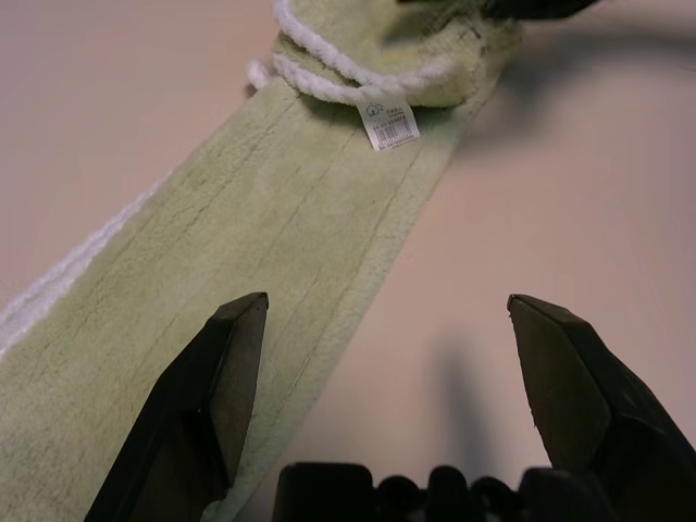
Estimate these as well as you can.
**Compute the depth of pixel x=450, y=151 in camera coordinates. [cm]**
21.2 cm

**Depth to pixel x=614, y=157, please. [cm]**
21.5 cm

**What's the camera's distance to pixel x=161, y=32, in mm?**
280 mm

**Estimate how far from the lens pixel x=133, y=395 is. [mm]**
139 mm

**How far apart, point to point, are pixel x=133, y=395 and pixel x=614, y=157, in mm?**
239 mm

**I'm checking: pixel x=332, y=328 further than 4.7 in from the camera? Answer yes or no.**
yes

